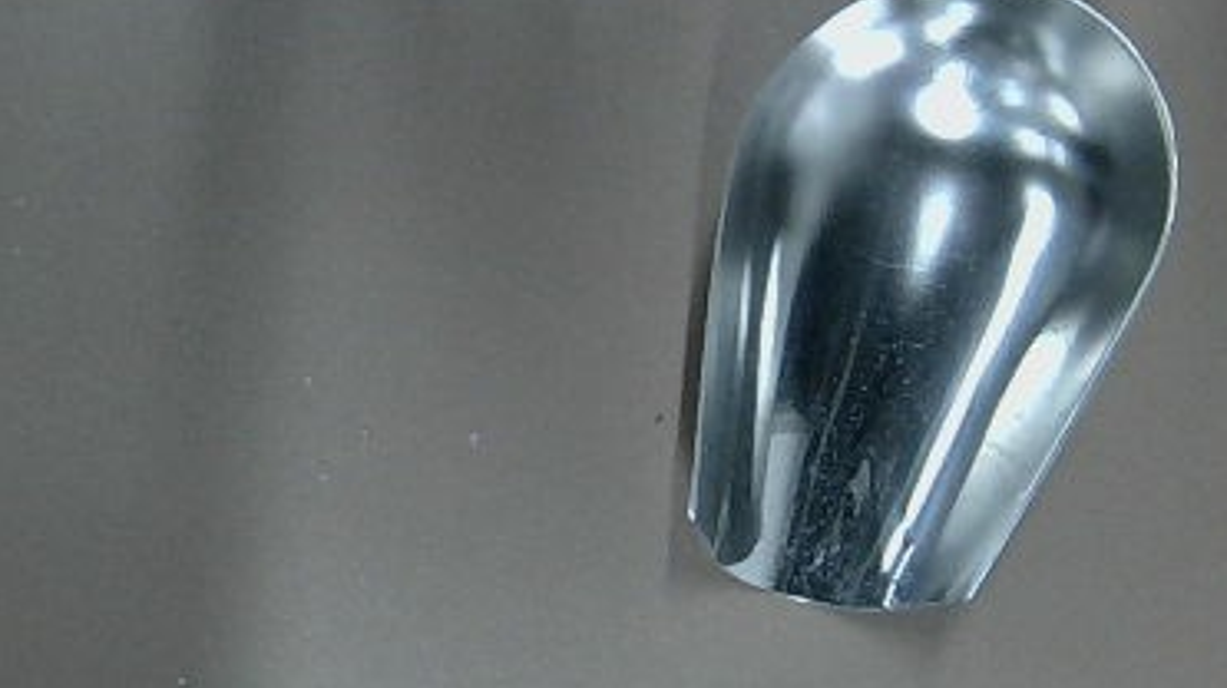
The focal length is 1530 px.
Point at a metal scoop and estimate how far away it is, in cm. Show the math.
Location: (940, 332)
Edge pixels: (808, 37), (1169, 224)
Span in the image = √((1169 − 808)² + (224 − 37)²) = 407 px
Real span ≈ 8.9 cm
Depth = focal length × real span ÷ span in the image = 1530 × 8.9 ÷ 407 = 33.5 cm
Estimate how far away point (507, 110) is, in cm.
37.4
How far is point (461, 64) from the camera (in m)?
0.374
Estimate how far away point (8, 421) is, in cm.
37.4
